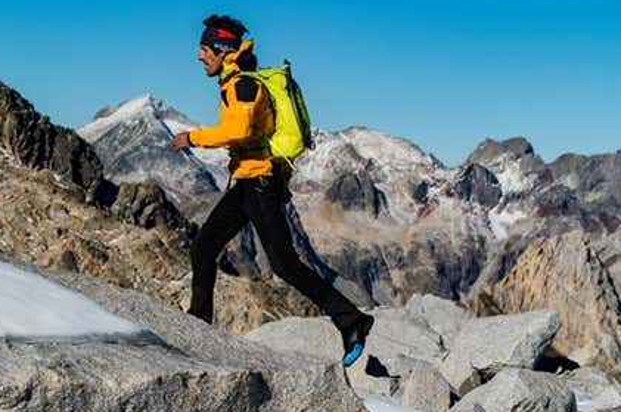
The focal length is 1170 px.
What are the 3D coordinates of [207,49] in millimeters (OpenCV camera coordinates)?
(-1151, -1744, 12994)

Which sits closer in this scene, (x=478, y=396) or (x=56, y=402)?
(x=56, y=402)

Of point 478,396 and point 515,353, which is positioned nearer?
point 478,396

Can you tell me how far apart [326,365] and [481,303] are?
21348 millimetres

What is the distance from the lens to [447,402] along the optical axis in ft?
53.3

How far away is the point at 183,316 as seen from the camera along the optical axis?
11.8m

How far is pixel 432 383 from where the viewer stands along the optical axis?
16354mm

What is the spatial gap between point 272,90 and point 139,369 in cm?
453

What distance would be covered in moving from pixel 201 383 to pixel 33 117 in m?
72.8

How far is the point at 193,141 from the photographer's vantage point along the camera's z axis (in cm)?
1255

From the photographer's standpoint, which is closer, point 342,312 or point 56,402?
point 56,402

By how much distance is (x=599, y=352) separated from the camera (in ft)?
79.6

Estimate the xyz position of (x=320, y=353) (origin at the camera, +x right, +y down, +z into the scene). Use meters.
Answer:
(0.17, 2.36, 18.72)

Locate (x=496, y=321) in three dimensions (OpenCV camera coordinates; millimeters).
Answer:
(3230, 1999, 20294)

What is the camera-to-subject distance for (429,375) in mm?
16415

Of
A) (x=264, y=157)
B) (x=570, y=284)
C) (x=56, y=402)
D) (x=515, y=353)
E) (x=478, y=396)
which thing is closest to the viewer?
(x=56, y=402)

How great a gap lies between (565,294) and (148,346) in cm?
2288

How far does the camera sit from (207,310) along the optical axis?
14.4 m

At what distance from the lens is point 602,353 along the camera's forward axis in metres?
24.2

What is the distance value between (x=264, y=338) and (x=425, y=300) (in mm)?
10469

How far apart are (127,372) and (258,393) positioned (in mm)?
1397

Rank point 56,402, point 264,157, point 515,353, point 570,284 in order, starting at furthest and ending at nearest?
point 570,284, point 515,353, point 264,157, point 56,402

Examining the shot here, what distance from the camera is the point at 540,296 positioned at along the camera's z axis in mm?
32551
